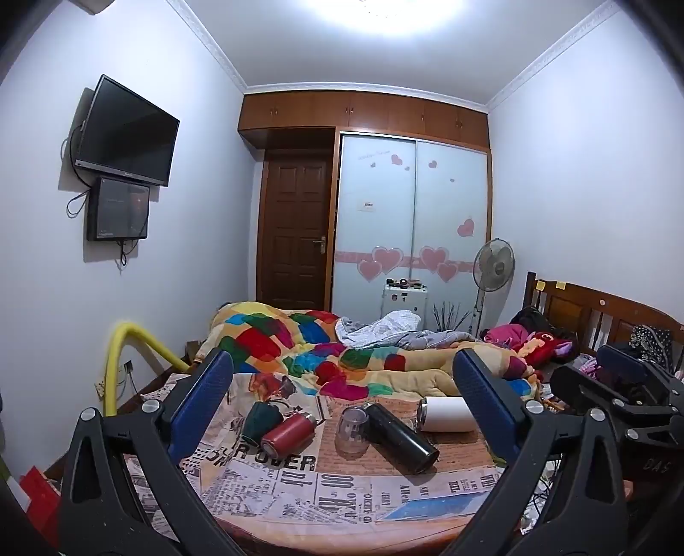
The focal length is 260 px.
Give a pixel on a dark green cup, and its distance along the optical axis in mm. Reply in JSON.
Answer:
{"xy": [260, 420], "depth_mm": 460}

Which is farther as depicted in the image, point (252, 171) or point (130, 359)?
point (252, 171)

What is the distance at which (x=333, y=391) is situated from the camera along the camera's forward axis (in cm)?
78.7

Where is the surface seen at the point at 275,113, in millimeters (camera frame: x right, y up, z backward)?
(-679, 1620, -2204)

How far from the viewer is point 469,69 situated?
1503mm

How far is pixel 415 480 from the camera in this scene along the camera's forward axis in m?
0.368

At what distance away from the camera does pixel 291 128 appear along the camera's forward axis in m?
2.259

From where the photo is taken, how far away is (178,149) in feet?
4.515

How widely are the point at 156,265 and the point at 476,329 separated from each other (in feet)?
8.418

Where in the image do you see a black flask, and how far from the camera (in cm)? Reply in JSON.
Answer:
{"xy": [402, 436], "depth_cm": 43.1}

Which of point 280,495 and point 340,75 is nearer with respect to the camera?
point 280,495

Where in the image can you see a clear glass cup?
(352,431)

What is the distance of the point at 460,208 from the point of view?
7.496 feet

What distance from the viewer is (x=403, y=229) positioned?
7.707 feet

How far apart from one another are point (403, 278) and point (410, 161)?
1.108m

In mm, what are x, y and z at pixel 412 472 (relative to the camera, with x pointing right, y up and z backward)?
(133, -379, -388)

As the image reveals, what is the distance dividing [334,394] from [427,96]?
8.765 feet

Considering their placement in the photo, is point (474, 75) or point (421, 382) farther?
point (474, 75)

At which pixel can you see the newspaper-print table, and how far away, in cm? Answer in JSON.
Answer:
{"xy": [299, 492], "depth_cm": 34.0}

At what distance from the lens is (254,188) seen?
2.939m

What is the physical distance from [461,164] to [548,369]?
202.3 cm

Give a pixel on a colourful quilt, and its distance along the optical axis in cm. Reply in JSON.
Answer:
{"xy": [342, 355], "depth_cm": 105.0}

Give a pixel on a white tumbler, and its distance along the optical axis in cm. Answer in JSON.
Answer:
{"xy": [446, 412], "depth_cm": 47.7}
